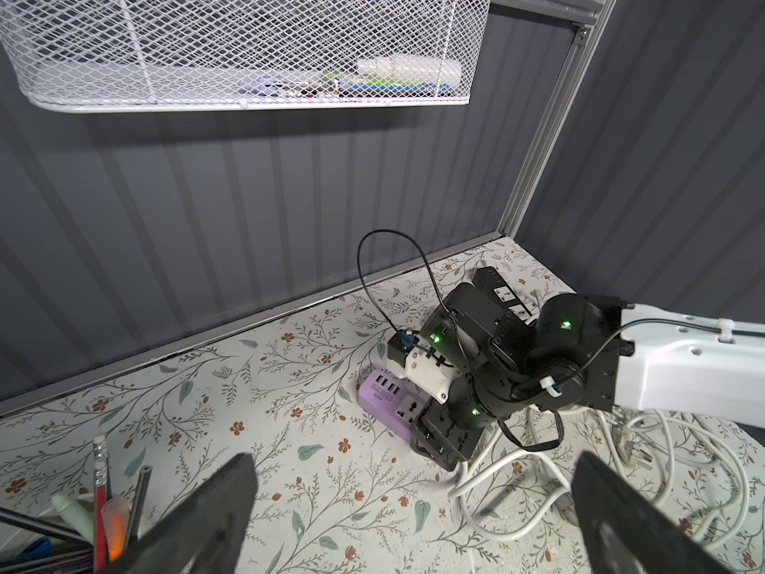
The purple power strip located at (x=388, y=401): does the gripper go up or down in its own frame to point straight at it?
down
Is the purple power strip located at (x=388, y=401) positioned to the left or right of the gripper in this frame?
left
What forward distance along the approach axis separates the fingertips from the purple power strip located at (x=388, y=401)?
0.275 meters
